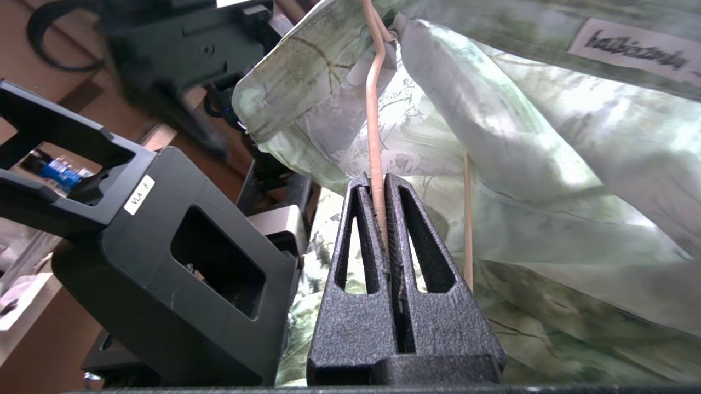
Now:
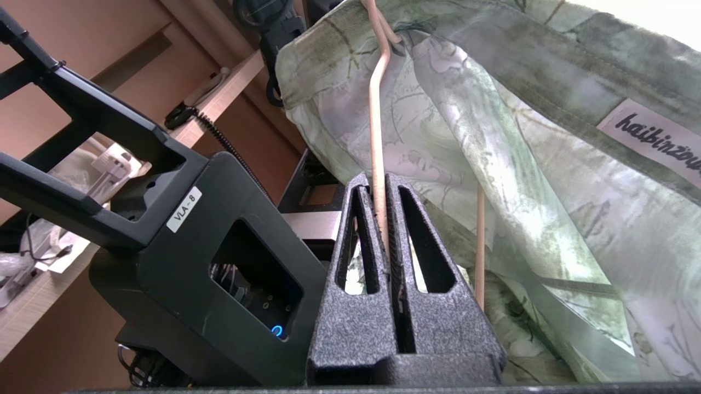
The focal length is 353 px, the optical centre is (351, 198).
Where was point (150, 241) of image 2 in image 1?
[111, 221]
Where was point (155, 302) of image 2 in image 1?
[122, 278]
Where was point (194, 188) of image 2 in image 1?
[146, 177]
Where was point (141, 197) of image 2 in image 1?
[96, 188]
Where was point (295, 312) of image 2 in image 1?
[260, 295]
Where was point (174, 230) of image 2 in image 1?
[132, 212]
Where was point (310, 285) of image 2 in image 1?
[272, 271]
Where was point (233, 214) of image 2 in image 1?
[187, 201]
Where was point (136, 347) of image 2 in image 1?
[105, 370]
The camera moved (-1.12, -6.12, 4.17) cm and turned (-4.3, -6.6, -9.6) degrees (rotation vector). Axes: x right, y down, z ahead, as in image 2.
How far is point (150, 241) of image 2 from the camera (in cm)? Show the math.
In image 1: (111, 221)
Lens distortion: small
With the camera's turn undone = (111, 221) rotated by (4.3, 6.6, 9.6) degrees = (168, 159)
Disparity in y = 159 - 241 = -82 px
Pixels from centre = 159 - 198 = -39 px
Depth = (focal length * move down - pixels from centre * move ahead) / disparity = (353 * (-6.12) - (-39) * 4.17) / (-82) = (-2160.36 - (-162.63)) / (-82) = -1997.73 / (-82) = 24.4 cm
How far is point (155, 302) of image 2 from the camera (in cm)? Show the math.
In image 1: (122, 278)
Lens distortion: small
With the camera's turn undone = (122, 278) rotated by (4.3, 6.6, 9.6) degrees = (171, 213)
Disparity in y = 213 - 302 = -89 px
Pixels from centre = 213 - 198 = 15 px
Depth = (focal length * move down - pixels from centre * move ahead) / disparity = (353 * (-6.12) - 15 * 4.17) / (-89) = (-2160.36 - 62.55) / (-89) = -2222.91 / (-89) = 25.0 cm
